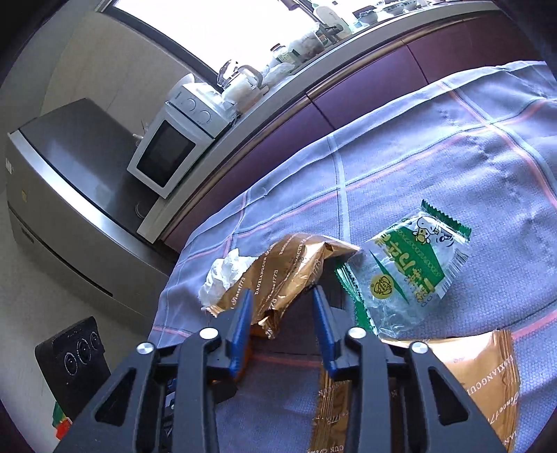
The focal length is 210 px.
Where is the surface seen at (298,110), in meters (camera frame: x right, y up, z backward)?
(0.044, 0.324, -0.457)

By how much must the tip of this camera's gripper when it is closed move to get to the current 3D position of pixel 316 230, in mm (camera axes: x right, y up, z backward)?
(30, 47, -56)

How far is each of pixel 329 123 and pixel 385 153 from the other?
0.378 m

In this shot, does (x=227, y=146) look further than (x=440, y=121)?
Yes

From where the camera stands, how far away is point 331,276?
0.145 meters

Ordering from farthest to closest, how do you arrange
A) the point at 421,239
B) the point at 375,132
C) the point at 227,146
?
the point at 227,146 > the point at 375,132 > the point at 421,239

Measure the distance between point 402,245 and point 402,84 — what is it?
1.828 ft

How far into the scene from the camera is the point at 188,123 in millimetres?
614

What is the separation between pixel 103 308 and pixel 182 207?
1.010 metres

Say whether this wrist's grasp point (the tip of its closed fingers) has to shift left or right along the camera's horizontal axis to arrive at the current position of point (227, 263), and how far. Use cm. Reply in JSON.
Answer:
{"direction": "left", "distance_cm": 5.2}

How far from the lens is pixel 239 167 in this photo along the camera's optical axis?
22.00 inches

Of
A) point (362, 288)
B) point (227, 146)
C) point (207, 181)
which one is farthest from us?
point (207, 181)

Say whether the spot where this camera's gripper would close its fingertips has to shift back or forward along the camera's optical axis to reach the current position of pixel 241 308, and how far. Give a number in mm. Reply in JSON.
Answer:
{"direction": "back", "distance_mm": 29}

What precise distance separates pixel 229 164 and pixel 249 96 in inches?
14.07

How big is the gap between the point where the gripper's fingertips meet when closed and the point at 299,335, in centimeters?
2.9

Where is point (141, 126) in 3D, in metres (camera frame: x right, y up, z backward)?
(-0.676, 0.564, -0.766)

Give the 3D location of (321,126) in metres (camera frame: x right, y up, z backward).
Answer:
(0.103, 0.294, -0.481)

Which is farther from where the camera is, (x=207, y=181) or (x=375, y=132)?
(x=207, y=181)

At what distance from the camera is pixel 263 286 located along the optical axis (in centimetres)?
13.3

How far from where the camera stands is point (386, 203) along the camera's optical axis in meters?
0.143

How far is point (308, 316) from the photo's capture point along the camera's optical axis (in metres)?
0.139

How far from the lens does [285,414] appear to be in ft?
0.341

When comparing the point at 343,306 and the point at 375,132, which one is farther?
the point at 375,132

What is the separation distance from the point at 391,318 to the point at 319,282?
0.214 ft

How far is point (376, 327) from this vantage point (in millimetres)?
95

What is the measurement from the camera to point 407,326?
8.7 cm

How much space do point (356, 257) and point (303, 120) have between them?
18.59 inches
